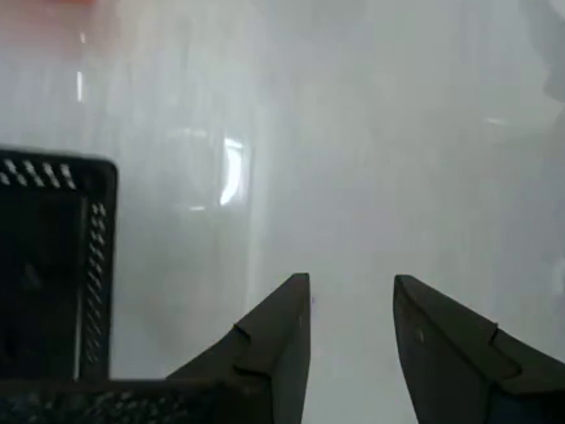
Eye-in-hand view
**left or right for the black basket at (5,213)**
left

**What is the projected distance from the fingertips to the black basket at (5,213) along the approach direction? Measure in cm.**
10.0cm

